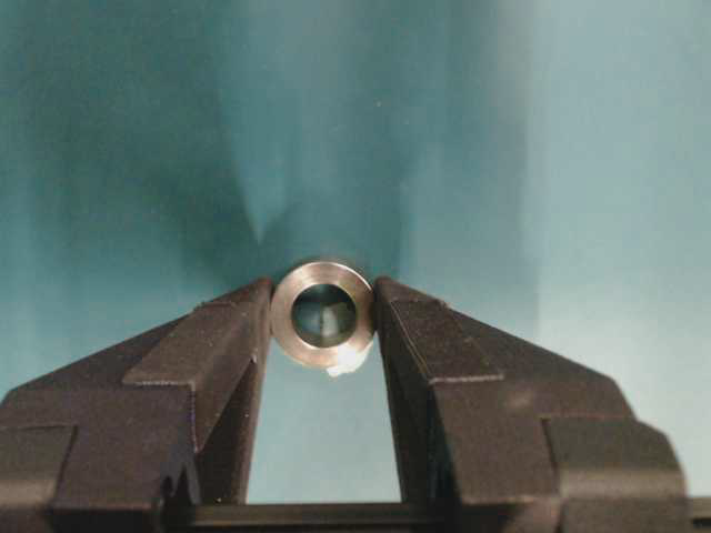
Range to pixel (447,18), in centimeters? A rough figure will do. 16
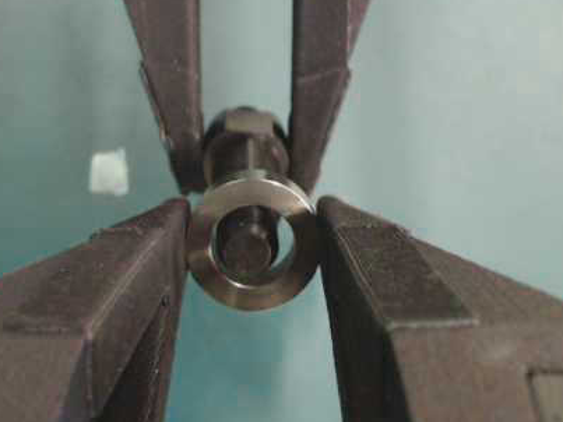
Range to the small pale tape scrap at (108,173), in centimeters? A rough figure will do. 28
